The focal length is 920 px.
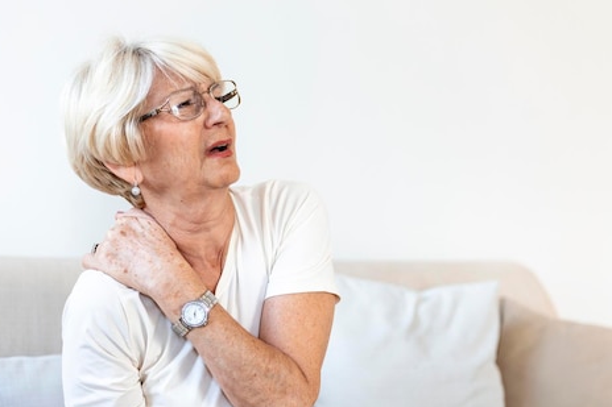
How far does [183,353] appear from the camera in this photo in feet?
4.73

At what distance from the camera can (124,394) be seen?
4.52 ft

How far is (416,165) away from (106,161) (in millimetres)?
1229

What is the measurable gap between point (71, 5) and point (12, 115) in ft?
0.91

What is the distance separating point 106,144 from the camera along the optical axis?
1448 millimetres

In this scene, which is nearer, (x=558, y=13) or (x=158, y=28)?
(x=158, y=28)

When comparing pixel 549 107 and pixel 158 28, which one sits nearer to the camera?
pixel 158 28

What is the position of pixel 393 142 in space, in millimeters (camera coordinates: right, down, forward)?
(235, -162, 2499)

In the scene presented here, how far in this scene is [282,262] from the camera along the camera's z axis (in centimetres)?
154

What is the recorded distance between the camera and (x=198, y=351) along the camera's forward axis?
140 centimetres

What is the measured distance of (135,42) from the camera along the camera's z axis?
1504mm

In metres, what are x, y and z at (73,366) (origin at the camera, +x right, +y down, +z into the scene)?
(-0.35, 0.25, 1.38)

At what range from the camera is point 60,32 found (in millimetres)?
2036

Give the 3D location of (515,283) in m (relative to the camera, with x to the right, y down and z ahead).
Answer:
(0.55, 0.21, 2.47)

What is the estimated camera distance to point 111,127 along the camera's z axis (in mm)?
1436

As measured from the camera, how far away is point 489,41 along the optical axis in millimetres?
2643

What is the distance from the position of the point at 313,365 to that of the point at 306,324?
2.6 inches

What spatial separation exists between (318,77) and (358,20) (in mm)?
194

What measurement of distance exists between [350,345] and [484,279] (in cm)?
62

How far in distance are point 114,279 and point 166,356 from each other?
0.15 metres

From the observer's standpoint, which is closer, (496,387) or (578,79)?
(496,387)
